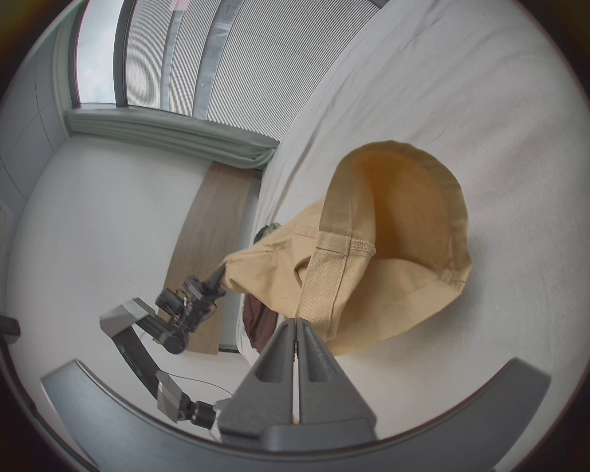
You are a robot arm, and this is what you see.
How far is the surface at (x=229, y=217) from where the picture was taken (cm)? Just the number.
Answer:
112.3
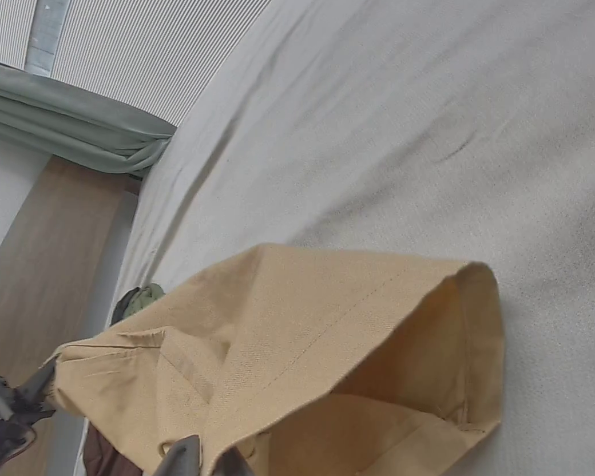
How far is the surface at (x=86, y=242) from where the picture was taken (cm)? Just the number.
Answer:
98.4
